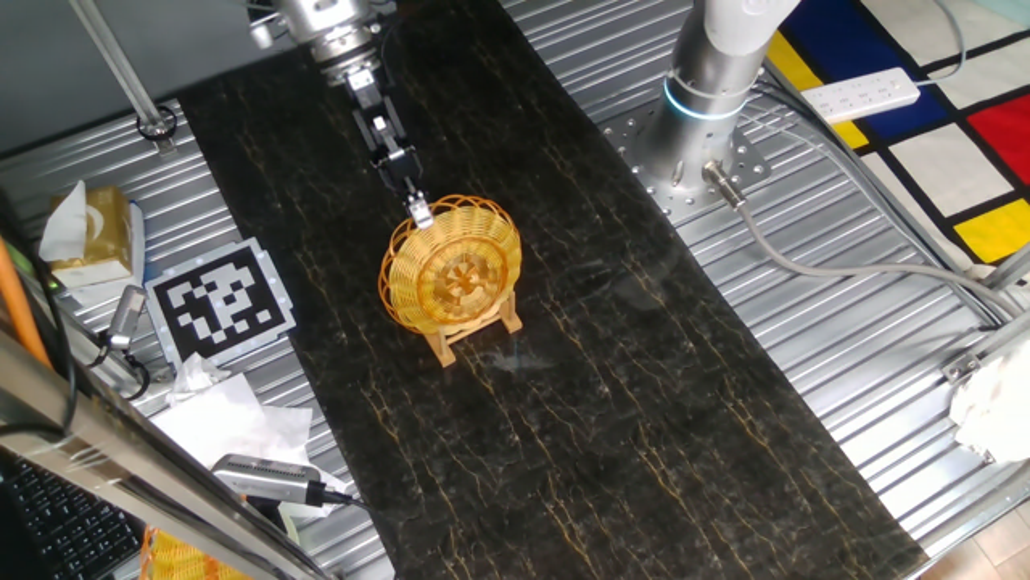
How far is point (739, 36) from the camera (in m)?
0.94
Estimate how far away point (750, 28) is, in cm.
92.5
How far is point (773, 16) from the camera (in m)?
0.91
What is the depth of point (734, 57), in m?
0.97
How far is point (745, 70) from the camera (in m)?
1.00
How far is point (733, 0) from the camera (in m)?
0.89
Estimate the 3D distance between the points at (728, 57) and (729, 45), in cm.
2.0
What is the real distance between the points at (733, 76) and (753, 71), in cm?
3.4
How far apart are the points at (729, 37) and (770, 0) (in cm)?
6.8
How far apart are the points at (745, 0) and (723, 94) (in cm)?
16.5
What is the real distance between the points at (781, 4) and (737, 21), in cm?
5.2
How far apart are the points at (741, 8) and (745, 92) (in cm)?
17.5
